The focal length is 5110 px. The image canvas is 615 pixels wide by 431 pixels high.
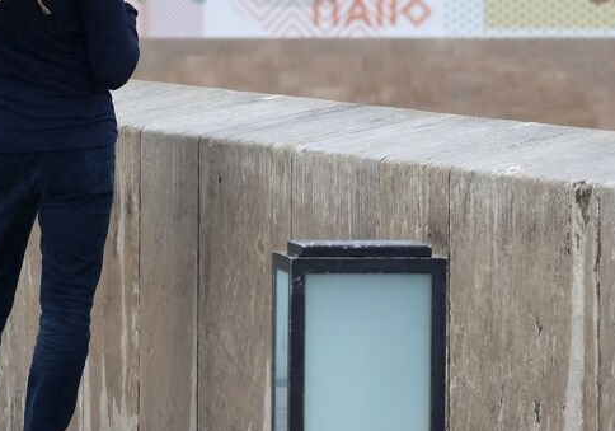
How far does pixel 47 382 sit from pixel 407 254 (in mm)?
3118

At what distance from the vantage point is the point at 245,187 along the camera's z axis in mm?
12237

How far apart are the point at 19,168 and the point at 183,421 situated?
1.07 meters

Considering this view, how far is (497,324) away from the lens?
10.7 meters

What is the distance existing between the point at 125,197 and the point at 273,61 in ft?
131

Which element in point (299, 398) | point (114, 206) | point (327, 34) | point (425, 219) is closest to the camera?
point (299, 398)

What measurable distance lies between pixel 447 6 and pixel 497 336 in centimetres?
4281

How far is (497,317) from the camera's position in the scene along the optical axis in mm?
10721

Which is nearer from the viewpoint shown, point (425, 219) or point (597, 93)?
point (425, 219)

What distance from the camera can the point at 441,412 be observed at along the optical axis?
9.09 meters

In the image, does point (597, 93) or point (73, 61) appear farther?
point (597, 93)

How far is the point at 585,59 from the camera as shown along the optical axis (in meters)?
53.5

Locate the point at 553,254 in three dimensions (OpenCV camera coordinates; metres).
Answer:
(0.50, 0.08, 10.40)

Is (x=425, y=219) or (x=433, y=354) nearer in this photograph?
(x=433, y=354)

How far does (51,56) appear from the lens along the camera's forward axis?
11705 millimetres

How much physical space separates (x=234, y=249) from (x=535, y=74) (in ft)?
135

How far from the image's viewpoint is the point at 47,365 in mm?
12039

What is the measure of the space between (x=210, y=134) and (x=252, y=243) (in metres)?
0.42

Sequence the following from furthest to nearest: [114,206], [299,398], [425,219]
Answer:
[114,206] > [425,219] > [299,398]

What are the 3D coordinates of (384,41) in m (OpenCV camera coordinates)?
(0.80, -1.81, 53.13)

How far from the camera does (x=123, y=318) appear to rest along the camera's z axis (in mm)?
13021

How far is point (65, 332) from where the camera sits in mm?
11998

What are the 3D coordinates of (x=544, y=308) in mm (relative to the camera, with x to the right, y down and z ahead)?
(485, 190, 10454)
